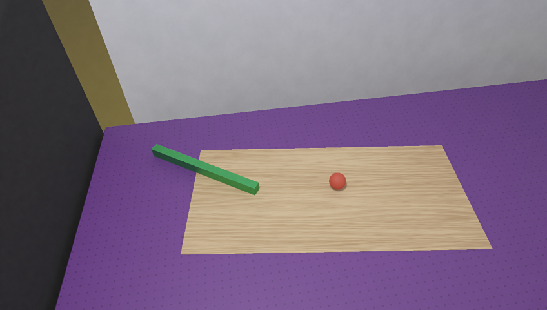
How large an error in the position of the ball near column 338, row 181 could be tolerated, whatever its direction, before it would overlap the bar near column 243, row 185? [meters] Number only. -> 0.138
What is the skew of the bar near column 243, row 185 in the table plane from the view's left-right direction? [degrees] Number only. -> 27
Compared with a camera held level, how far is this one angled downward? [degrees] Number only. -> 45
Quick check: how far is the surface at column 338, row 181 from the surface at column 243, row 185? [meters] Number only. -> 0.183
